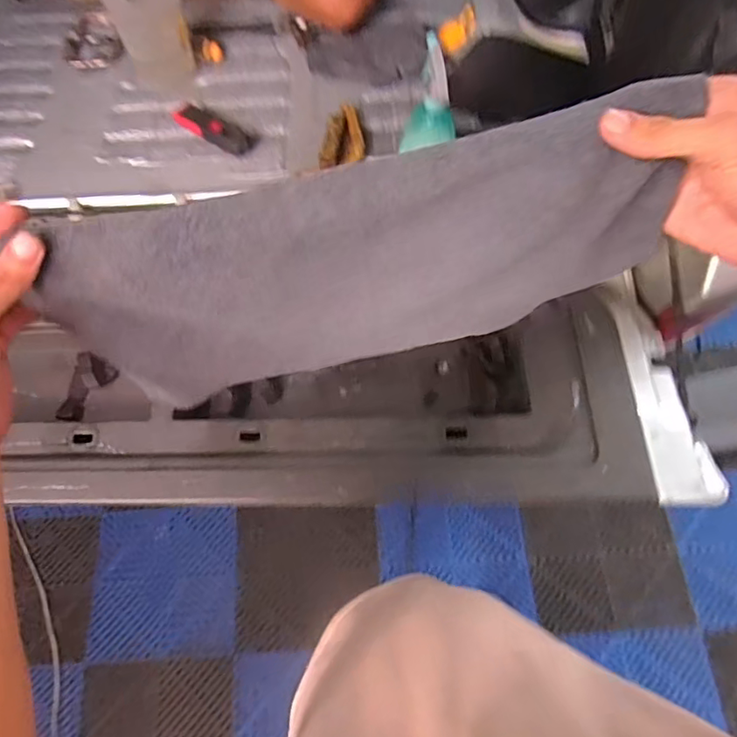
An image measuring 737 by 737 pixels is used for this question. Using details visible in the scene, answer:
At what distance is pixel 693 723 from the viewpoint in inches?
15.95

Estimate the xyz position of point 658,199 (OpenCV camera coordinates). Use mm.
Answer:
(180, -104, 361)

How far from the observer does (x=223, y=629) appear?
139.0cm

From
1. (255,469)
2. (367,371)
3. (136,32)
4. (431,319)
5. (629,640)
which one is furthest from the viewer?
(629,640)

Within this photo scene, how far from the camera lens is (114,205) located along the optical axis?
0.933 meters

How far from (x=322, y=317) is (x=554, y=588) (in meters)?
1.293

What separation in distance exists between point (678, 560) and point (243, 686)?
1.179 metres

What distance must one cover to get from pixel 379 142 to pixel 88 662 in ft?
4.692

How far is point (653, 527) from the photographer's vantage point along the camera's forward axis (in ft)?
4.755

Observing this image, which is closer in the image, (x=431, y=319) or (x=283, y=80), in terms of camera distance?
(x=431, y=319)

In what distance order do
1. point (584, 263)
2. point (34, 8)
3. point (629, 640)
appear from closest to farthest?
point (584, 263) → point (34, 8) → point (629, 640)

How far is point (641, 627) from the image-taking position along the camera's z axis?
137.6cm

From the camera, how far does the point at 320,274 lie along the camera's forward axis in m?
0.375

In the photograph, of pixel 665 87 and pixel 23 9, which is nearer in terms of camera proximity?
pixel 665 87

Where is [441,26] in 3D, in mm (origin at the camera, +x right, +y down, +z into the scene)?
(139, -667, 1139)

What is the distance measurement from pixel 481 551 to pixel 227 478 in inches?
38.46

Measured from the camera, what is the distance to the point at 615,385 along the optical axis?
748 millimetres

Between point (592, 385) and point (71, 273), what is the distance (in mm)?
643

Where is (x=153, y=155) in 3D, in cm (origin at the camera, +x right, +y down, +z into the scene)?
(-37.8, -37.0, 97.3)

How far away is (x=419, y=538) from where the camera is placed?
57.96 inches

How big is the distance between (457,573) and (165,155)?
1196mm

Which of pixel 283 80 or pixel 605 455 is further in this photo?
pixel 283 80

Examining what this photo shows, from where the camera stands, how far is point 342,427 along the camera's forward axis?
28.64 inches
